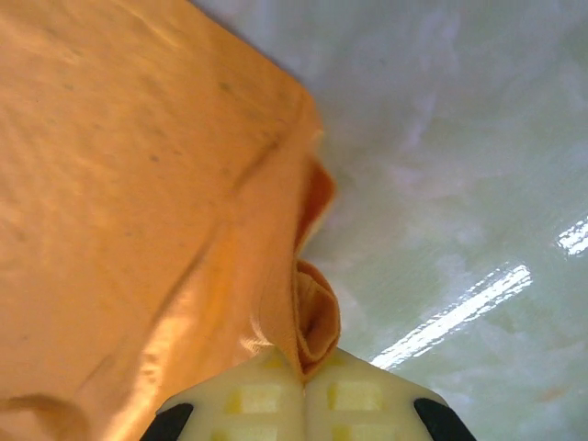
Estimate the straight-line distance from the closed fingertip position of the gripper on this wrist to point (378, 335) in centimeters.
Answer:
8.7

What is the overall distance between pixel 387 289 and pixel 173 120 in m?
0.133

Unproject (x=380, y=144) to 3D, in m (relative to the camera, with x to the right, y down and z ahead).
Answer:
(0.034, -0.031, 0.144)

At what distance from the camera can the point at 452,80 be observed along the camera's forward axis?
0.420 feet

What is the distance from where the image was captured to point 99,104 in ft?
0.645

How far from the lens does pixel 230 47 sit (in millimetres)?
157

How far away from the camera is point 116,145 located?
201 millimetres

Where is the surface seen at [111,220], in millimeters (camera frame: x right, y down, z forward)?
(-114, -1, 220)

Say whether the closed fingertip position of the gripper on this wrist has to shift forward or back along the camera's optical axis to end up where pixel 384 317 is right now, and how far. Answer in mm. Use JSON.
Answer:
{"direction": "forward", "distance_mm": 73}

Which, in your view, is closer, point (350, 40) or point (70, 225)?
point (350, 40)

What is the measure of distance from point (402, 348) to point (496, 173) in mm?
89

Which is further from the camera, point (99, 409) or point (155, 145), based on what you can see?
point (99, 409)

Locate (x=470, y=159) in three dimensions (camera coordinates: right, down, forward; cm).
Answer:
(6.5, -2.3, 13.3)

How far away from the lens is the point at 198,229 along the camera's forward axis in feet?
0.644

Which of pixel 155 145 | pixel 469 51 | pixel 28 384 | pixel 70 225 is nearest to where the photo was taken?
pixel 469 51

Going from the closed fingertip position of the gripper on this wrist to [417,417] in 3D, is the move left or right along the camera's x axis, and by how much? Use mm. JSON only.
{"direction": "right", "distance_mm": 18}

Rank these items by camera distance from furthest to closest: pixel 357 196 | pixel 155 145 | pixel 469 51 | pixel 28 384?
pixel 28 384
pixel 155 145
pixel 357 196
pixel 469 51

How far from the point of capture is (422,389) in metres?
0.067

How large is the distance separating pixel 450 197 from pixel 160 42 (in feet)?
0.491

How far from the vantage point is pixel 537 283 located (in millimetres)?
136

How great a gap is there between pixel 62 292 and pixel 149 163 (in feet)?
0.479

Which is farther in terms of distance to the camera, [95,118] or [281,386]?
[95,118]

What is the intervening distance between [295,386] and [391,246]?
0.098m

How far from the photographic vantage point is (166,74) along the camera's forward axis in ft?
0.571

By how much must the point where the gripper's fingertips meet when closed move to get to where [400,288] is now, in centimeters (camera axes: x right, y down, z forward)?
(4.4, -0.7, 6.6)

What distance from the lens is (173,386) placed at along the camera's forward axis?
24.5 cm
